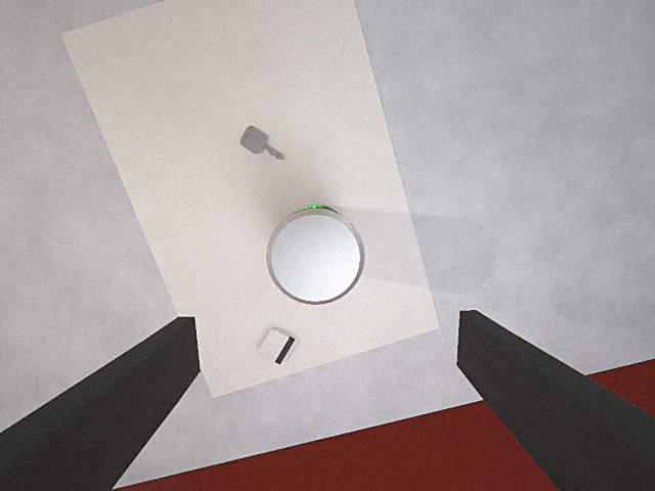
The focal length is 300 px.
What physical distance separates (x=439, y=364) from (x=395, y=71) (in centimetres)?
32.2

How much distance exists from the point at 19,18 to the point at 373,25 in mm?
327

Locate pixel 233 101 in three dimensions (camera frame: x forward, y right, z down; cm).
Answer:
(29.1, -9.2, -14.1)

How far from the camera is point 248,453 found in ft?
1.16

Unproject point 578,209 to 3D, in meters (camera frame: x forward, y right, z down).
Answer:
(0.323, 0.273, -0.040)

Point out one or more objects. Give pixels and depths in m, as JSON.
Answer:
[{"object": "plug", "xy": [275, 346], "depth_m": 0.322}, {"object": "can", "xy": [315, 255], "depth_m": 0.194}, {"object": "key", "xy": [257, 142], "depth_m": 0.295}]

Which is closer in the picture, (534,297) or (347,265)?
(347,265)

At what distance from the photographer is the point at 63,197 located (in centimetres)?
30.0

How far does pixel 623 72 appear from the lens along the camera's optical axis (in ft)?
0.99

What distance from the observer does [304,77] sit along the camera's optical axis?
0.29 meters

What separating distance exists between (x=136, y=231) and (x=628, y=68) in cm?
53.1

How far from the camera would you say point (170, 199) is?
11.94 inches

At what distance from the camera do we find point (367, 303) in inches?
12.97

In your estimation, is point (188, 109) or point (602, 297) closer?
point (188, 109)

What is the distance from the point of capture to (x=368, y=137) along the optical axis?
0.989ft

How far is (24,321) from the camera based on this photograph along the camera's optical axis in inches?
12.53

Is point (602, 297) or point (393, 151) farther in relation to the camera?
point (602, 297)

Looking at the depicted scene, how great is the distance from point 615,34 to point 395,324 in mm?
369
